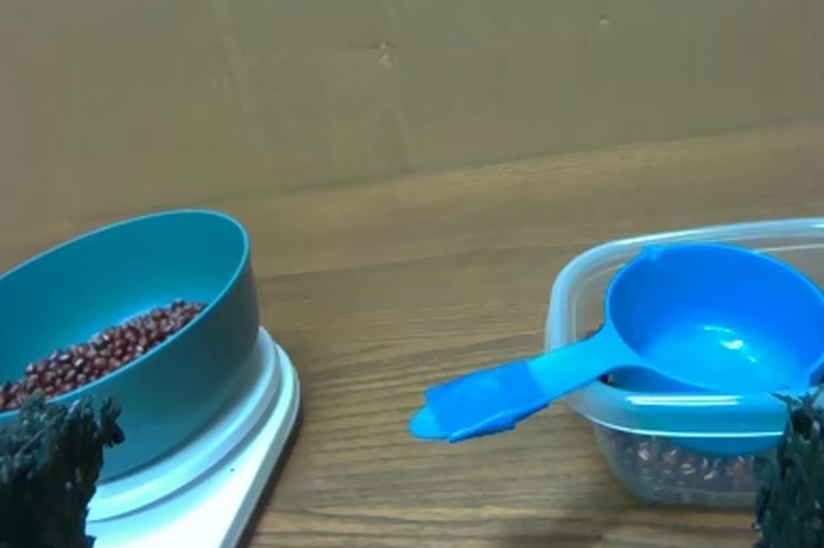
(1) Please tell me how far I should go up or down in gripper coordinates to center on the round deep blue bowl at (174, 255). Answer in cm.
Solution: 14 cm down.
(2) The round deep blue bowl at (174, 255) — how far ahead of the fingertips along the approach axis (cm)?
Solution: 29 cm.
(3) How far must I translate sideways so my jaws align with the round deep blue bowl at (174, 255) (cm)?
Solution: 16 cm to the left.
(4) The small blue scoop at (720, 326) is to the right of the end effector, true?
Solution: Yes.
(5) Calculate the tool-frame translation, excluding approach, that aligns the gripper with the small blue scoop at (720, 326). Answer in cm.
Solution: 13 cm to the right, 12 cm down.
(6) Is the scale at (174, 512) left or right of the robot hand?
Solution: Left.
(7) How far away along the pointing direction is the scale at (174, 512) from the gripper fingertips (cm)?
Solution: 15 cm.
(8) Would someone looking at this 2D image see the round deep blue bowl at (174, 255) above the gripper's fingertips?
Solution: Yes.
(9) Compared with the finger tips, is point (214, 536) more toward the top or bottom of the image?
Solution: Bottom.
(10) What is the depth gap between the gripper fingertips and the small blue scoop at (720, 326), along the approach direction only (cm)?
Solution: 19 cm.
